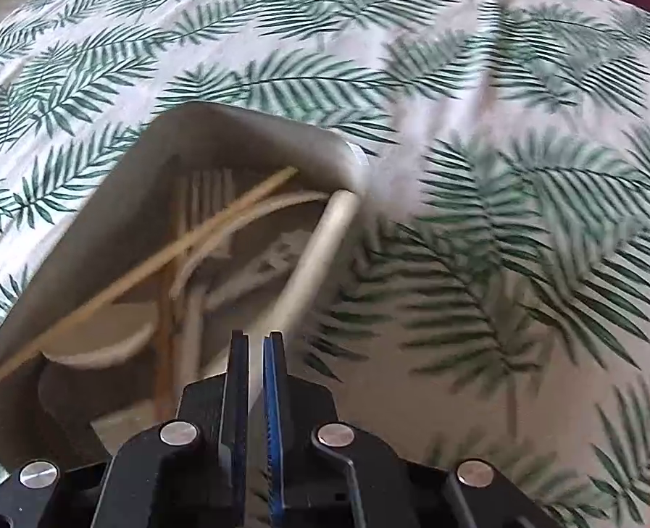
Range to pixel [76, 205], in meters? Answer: 0.262 meters
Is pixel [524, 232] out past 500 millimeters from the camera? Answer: no
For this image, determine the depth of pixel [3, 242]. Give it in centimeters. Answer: 25.2 centimeters
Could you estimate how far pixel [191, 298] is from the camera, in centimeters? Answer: 21.0 centimeters
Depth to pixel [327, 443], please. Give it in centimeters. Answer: 8.1 centimeters
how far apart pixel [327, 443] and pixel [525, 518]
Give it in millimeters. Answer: 40 millimeters
